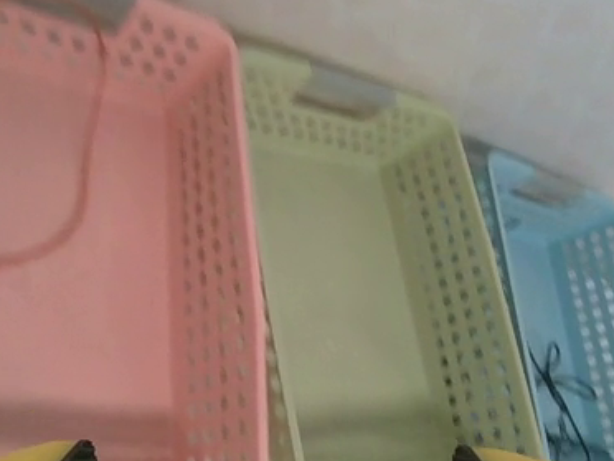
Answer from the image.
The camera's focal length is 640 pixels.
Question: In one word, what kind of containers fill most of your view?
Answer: Baskets

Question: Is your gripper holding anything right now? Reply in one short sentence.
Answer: No, nothing is visible between the gripper's yellow-tipped fingers.

Question: Could you check which is nearer to the camera, pixel column 573, row 410 or the pink basket at column 215, row 299?
Answer: The pink basket at column 215, row 299 is nearer the lens.

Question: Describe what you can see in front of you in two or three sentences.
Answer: Three plastic baskets with perforated sides stand side by side: pink on the left, pale green in the middle and blue on the right. A reddish cable lies in the pink basket and a dark, bundled cable is in the blue one, while the green one looks empty. The yellow tips of the gripper show at the bottom edge, and the image is somewhat blurry.

Question: From the camera's point of view, which is nearer: pixel column 573, row 367 or pixel column 10, row 149?
Answer: Pixel column 10, row 149 is nearer.

